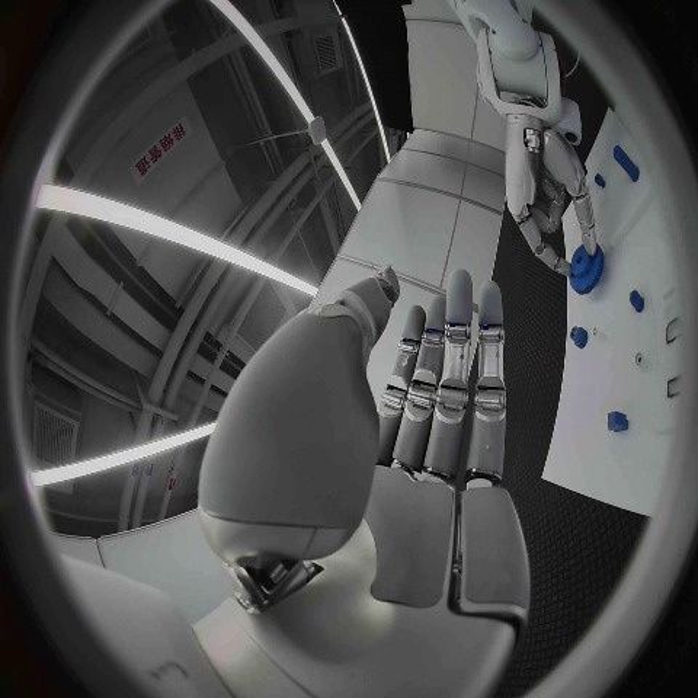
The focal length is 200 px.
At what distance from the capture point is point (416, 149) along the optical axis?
2.069 metres

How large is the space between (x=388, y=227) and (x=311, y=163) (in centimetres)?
152.0

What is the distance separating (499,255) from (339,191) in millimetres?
3331

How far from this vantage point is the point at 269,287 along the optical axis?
9.230 ft

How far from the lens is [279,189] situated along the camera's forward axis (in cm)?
212.9

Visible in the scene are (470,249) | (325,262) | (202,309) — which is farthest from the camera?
(325,262)

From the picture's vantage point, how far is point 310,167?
233.3 cm

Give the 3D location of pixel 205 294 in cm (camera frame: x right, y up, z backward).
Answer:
(-163.0, 49.6, -184.5)

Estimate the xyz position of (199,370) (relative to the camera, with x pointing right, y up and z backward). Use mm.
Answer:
(-2002, -213, -2180)

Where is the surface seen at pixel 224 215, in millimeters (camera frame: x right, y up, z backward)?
(-1607, 1358, -2007)

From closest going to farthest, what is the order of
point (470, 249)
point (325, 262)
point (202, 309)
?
point (470, 249) → point (202, 309) → point (325, 262)

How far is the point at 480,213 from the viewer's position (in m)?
1.529

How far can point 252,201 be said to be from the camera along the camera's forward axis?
2275 millimetres

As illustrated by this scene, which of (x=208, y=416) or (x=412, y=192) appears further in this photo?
(x=208, y=416)

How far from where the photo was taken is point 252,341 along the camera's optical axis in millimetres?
2835

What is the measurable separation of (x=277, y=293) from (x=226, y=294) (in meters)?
0.790

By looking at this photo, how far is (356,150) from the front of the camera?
275.9 cm

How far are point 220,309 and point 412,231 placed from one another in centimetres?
236.4

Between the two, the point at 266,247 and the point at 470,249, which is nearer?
the point at 470,249

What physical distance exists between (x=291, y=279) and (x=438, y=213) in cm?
154.3

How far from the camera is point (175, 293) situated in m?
1.739

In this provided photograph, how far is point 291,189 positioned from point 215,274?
1276 millimetres

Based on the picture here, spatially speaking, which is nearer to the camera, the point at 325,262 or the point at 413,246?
the point at 413,246
